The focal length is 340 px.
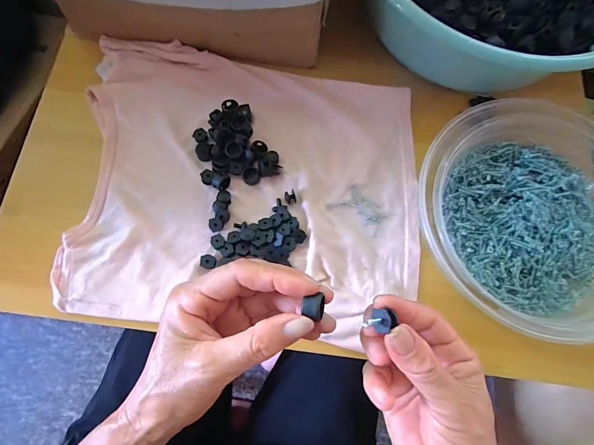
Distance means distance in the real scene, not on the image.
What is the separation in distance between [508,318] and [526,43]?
0.822 ft

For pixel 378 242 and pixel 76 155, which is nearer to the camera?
pixel 378 242

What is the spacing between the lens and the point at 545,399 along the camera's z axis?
45.4 centimetres

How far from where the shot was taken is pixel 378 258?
0.326 m

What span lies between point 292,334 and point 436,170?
21.7 centimetres

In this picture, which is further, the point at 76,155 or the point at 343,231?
the point at 76,155

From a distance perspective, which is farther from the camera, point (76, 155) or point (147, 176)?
point (76, 155)

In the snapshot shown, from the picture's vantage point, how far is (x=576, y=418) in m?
0.427

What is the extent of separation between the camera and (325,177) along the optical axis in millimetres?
340

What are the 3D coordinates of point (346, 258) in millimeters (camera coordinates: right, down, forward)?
(47, 34, 321)

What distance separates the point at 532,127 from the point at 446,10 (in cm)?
14.2

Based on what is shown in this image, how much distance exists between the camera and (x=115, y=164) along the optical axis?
32.5 cm

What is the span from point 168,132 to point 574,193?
40.5 centimetres

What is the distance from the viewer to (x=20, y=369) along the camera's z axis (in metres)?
0.707

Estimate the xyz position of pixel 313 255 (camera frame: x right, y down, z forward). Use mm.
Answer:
(15, 31, 312)

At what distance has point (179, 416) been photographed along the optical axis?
0.611 ft

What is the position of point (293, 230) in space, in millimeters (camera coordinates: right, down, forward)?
(-3, 8, 314)

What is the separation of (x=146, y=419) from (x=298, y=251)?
17.9 cm

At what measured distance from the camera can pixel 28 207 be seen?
1.062ft

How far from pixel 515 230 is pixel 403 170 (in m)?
0.116

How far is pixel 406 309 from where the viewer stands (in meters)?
0.193
